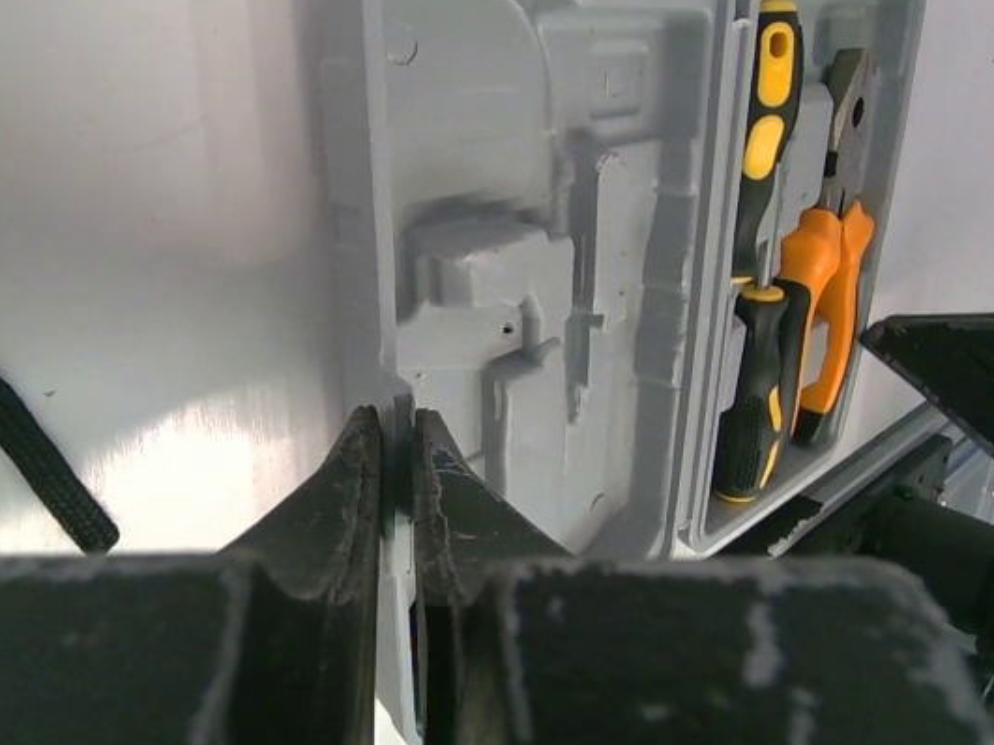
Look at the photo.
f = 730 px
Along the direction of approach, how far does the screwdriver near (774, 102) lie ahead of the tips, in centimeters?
Roughly 11.4 centimeters.
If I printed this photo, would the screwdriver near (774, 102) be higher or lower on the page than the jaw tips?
Higher.
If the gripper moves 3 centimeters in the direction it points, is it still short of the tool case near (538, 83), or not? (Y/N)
Y.
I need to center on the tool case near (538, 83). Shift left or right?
Right.
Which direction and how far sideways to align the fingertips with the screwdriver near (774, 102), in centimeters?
11.4 centimeters right.
